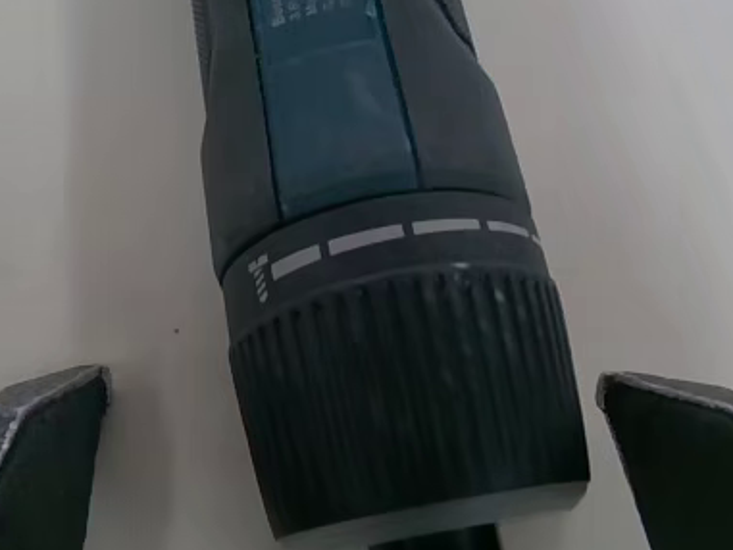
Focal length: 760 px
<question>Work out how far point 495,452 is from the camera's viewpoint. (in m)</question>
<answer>0.080 m</answer>
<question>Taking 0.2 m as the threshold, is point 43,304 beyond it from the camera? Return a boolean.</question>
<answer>false</answer>
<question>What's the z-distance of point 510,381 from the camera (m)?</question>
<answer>0.082 m</answer>
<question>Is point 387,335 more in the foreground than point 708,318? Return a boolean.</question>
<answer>true</answer>
